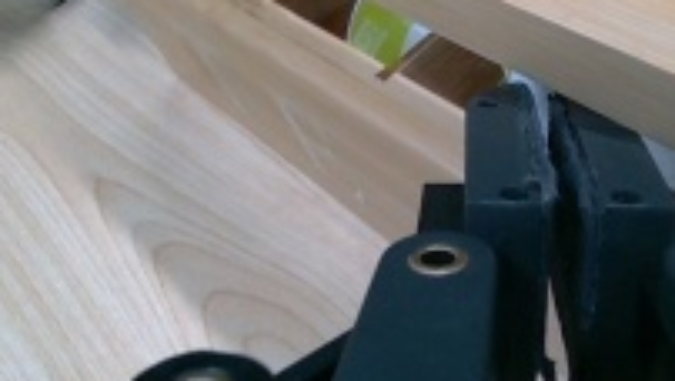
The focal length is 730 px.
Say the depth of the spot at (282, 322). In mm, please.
217 millimetres
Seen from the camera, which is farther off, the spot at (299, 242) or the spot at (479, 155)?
the spot at (299, 242)
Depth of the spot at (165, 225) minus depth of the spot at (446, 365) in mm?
195 millimetres
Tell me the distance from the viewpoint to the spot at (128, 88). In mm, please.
308 millimetres
